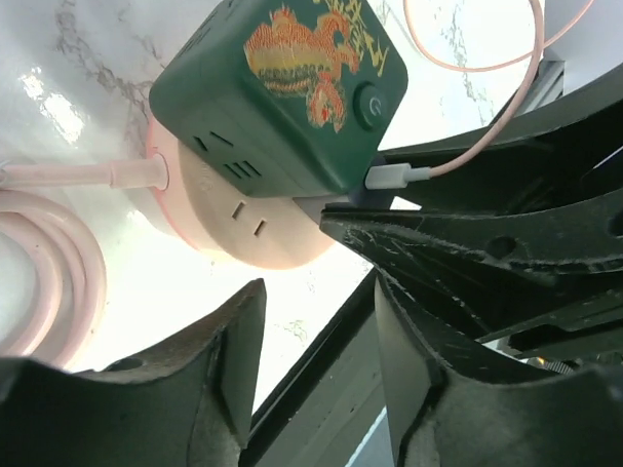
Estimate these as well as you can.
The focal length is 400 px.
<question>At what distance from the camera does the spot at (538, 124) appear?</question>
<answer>around 134 millimeters</answer>
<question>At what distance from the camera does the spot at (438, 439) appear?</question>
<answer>around 67 millimeters</answer>
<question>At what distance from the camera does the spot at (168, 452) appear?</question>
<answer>around 63 millimeters</answer>
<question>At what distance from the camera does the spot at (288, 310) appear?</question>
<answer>around 263 millimeters</answer>
